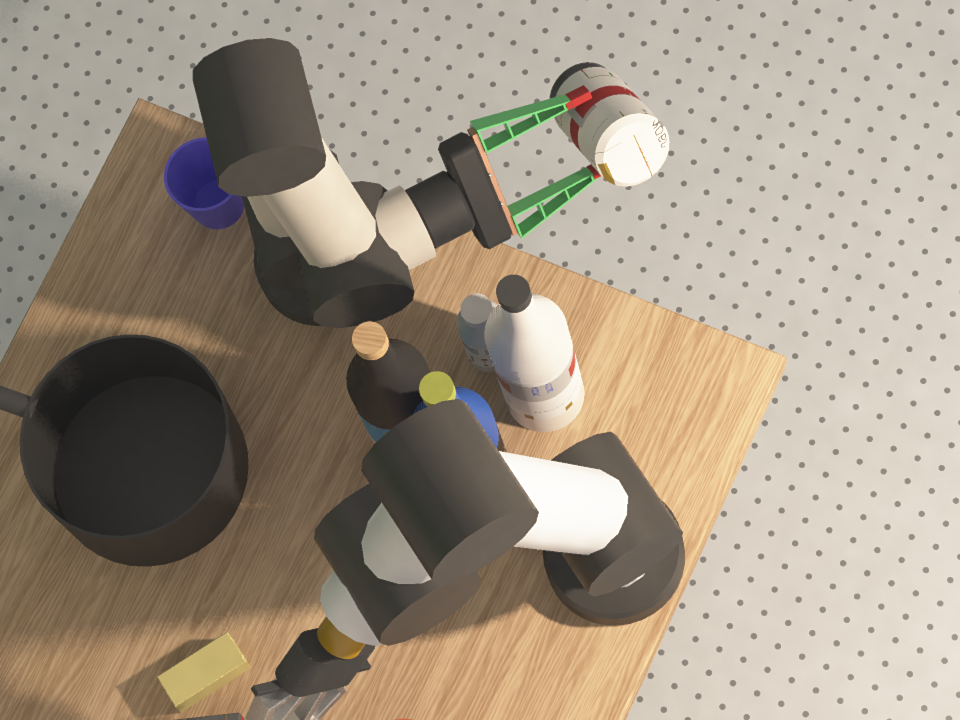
Q1. Estimate the real-world distance between the point at (294, 305) and the block seen at (203, 672). Roughly is fine. Use a full sentence.
A1. In the real scene, the point at (294, 305) and the block seen at (203, 672) are separated by 0.4m, point to point.

Q2. Please determine how far apart the point at (353, 314) and the jar seen at (612, 126) are. Roughly is fine. Use a full sentence.
A2. The distance from the point at (353, 314) to the jar seen at (612, 126) is 0.3m.

Q3. If I'm looking through this camera, how far away is the point at (63, 442)? Roughly is fine. Use a full sentence.
A3. In camera coordinates, the point at (63, 442) has a depth of 3.0m.

Q4. Is the point at (381, 194) less than 2m from the camera? (yes/no)
A4. no

Q5. What's the z-distance of the jar seen at (612, 126) from the camera? Roughly is fine. Tell me briefly.
A5. The jar seen at (612, 126) is at a depth of 2.9m.

Q6. Length of the straight line joining the point at (381, 194) and the pot seen at (132, 449)? Roughly is fine. Reply in plain English.
A6. Straight-line distance, the point at (381, 194) to the pot seen at (132, 449): 0.4m.

Q7. How much distance lies between the bottle seen at (533, 357) and the point at (63, 442), point to point? Roughly is fine. Use a full sentence.
A7. distance from the bottle seen at (533, 357) to the point at (63, 442) is roughly 0.5m

Q8. Kindly provide the distance between the point at (127, 404) and the point at (446, 589). Roughly is fine. Use a full sentence.
A8. The segment joining the point at (127, 404) and the point at (446, 589) has a length of 0.6m.

